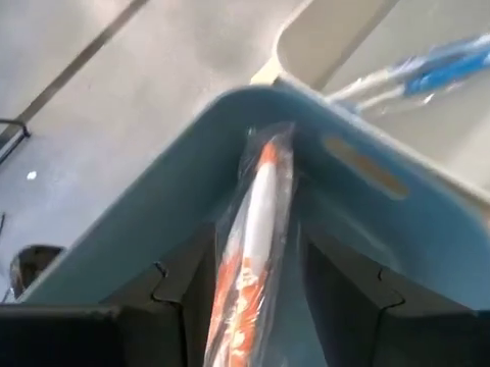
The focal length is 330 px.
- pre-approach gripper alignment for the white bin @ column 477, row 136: Right by 141 mm, up by 16 mm.
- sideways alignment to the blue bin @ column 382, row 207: Right by 67 mm.
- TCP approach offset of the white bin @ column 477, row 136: 102 mm.
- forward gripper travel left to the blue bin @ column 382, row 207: 56 mm.
